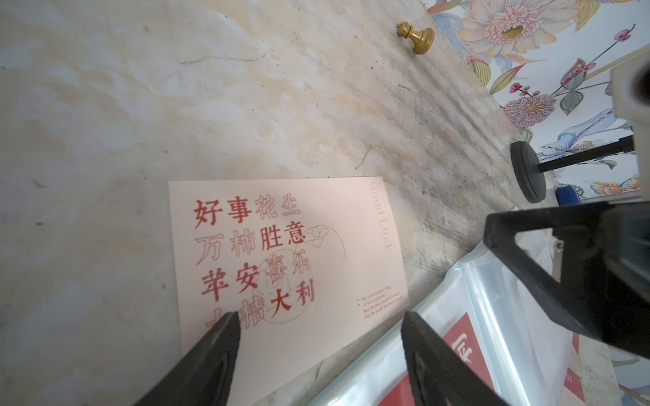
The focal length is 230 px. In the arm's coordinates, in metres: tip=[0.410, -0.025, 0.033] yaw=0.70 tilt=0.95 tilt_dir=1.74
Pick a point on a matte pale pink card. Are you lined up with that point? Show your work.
Matte pale pink card: at (288, 261)
Spot straight below the gripper: (293, 318)
Offset right in the image ≈ -0.004 m
Offset up in the image ≈ 0.026 m
Image right, in the arm's axes = (cos(yaw), sin(yaw)) = (cos(0.70), sin(0.70)) = (0.765, 0.644)
Image up, in the arm's axes = (-sin(yaw), cos(yaw)) = (-0.644, 0.765)
Move = offset right × image right + offset up × image up = -0.004 × (0.765, 0.644) + 0.026 × (-0.644, 0.765) = (-0.020, 0.017) m
Goal = tip + move = (0.410, -0.025) + (-0.020, 0.017) = (0.390, -0.008) m
Distance to move = √((-0.020)² + 0.017²) = 0.026 m
Lined up (within 0.02 m)? 0.026 ≥ 0.02, so no
